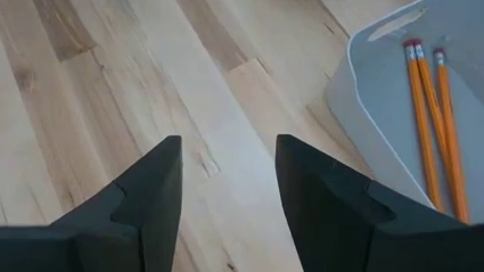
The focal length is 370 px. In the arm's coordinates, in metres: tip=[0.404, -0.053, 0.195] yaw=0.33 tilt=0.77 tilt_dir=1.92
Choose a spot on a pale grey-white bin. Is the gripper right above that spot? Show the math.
Pale grey-white bin: pixel (464, 19)
Spot straight below the gripper: (212, 208)
Offset right in the picture ≈ 0.214 m
Offset up in the picture ≈ 0.147 m
Picture right, in the arm's axes = (cos(yaw), sin(yaw)) = (cos(0.33), sin(0.33)) = (0.946, 0.324)
Picture up, in the arm's axes = (-sin(yaw), cos(yaw)) = (-0.324, 0.946)
Move = offset right * picture right + offset up * picture up = 0.214 * (0.946, 0.324) + 0.147 * (-0.324, 0.946) = (0.155, 0.208) m
Target = tip + move = (0.404, -0.053) + (0.155, 0.208) = (0.559, 0.155) m
Length of the move = sqrt(0.155^2 + 0.208^2) = 0.259 m
Lined up (within 0.02 m)? 0.259 >= 0.02, so no
